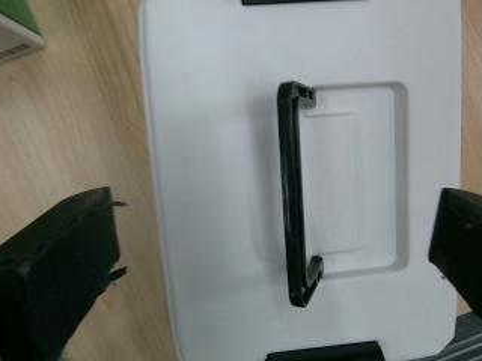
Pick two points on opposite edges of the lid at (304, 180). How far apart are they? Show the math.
Physical span ~ 17.3 cm
Opposite edges: (154, 180), (460, 180)
Span in the image = 460 - 154 = 306 px
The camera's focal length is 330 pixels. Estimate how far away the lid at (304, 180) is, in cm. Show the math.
Depth = focal length * physical span / span in the image = 330 * 17.3 / 306 = 18.7 cm
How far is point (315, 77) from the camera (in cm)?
17.4
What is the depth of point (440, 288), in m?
0.198
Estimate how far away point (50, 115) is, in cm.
19.5
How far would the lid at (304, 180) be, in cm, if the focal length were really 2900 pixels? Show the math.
Depth = focal length * physical span / span in the image = 2900 * 17.3 / 306 = 164.0 cm
